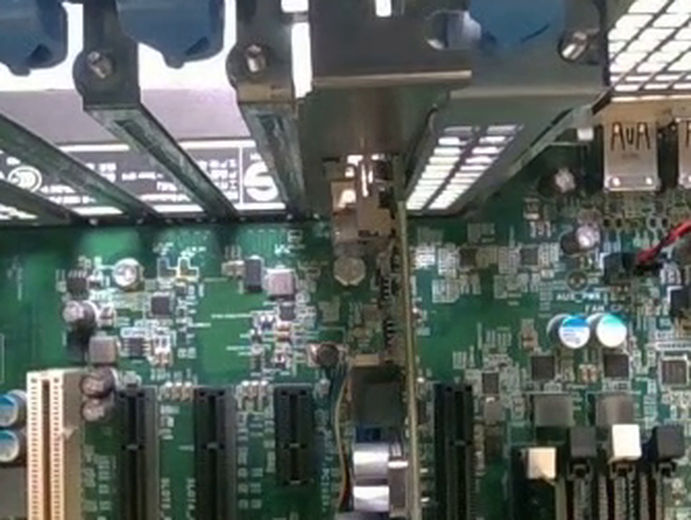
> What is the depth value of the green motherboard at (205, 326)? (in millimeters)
214 mm
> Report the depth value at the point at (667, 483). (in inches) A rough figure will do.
8 in
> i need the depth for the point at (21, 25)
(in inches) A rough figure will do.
4 in
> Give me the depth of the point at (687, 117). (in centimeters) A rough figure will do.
20 cm
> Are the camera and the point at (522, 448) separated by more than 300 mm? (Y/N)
N
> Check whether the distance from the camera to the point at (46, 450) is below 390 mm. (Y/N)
Y
